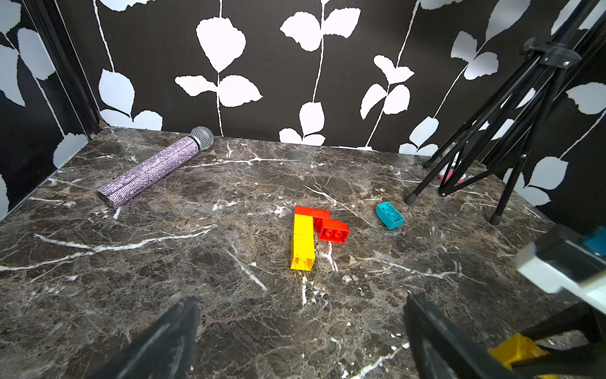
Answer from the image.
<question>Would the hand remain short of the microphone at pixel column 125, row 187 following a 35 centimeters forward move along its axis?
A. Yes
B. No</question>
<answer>B. No</answer>
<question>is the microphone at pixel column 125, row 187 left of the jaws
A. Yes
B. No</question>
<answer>A. Yes</answer>
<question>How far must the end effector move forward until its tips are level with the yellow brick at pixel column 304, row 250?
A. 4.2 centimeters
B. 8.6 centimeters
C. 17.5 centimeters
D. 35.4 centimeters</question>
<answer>C. 17.5 centimeters</answer>
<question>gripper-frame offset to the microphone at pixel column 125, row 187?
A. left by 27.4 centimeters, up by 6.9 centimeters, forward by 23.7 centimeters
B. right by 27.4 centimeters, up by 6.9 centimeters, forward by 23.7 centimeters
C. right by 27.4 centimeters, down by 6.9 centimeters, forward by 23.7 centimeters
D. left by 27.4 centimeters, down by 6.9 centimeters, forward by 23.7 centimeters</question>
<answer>D. left by 27.4 centimeters, down by 6.9 centimeters, forward by 23.7 centimeters</answer>
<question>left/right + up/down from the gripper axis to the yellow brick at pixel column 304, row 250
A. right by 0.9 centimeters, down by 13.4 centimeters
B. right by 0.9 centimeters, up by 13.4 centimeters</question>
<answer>A. right by 0.9 centimeters, down by 13.4 centimeters</answer>
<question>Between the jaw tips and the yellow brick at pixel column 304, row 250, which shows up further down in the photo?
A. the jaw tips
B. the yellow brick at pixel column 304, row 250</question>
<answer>A. the jaw tips</answer>
